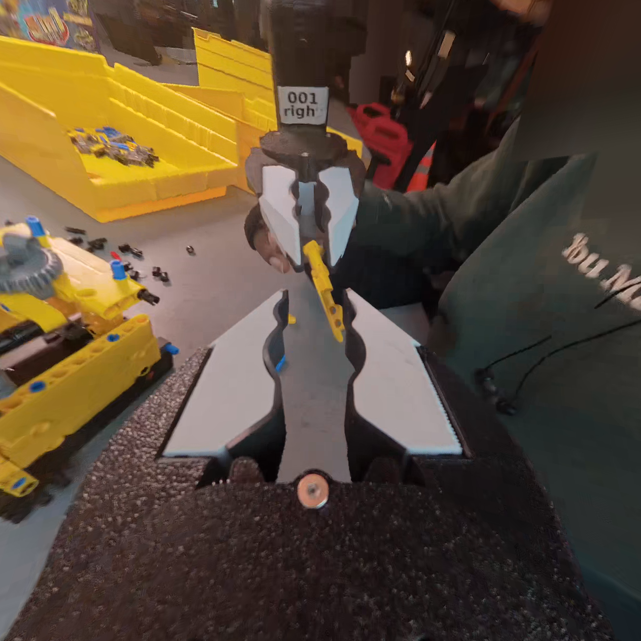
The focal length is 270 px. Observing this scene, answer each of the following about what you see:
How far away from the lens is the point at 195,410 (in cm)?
7.2

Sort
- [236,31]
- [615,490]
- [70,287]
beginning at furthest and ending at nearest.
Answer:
[236,31] → [615,490] → [70,287]

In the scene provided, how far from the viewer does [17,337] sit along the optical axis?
0.10 m

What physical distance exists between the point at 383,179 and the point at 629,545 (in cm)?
123.0

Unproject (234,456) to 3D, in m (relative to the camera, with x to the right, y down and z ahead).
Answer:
(-0.020, 0.032, 0.063)

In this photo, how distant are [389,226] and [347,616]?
1.215ft

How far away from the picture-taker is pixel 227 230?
364 mm

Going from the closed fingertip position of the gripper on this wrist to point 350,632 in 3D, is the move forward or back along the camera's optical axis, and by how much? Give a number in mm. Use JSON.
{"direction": "back", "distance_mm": 116}

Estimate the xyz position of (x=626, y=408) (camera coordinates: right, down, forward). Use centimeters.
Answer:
(17.2, 5.0, 15.1)

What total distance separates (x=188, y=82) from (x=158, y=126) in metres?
0.46

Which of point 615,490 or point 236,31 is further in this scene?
point 236,31

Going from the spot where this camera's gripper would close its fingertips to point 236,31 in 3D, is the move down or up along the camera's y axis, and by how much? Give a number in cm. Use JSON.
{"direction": "up", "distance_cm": 387.4}

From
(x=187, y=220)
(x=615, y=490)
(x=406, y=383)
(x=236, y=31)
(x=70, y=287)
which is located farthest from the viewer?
(x=236, y=31)

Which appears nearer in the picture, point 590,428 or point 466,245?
point 590,428

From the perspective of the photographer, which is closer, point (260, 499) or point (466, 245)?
point (260, 499)

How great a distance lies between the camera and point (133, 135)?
1.519ft

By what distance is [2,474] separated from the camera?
11.1 cm

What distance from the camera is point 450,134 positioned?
10.730 feet

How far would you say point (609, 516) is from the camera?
147 mm

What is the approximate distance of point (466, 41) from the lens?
4.16m

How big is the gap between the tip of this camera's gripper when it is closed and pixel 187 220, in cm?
29.3

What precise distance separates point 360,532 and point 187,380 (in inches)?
2.41

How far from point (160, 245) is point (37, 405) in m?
0.24

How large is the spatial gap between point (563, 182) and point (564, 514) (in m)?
0.25

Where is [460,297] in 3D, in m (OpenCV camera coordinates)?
(0.145, -0.024, 0.278)

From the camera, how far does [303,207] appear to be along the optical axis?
233mm

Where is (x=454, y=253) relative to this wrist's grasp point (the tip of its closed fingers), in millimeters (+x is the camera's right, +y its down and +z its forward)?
(195, -82, 238)
